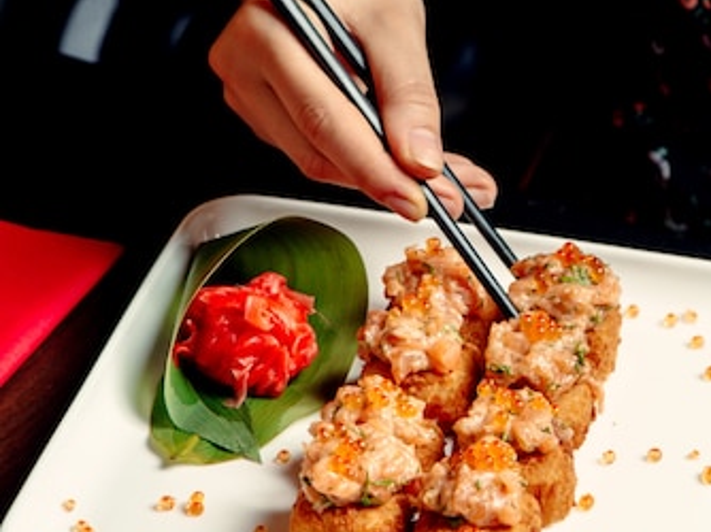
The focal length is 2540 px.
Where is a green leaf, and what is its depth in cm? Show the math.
Location: (331, 320)
Endpoints: (184, 462), (335, 228)
Apparent span = sqrt((335 - 184)^2 + (462 - 228)^2) = 278 px
True span: about 8.9 cm
Depth = focal length * true span / apparent span = 2540 * 8.9 / 278 = 81.3 cm
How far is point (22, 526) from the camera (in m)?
0.718
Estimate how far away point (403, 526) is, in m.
0.717
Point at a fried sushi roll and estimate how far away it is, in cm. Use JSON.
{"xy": [360, 479], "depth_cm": 70.8}
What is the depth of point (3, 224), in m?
0.855
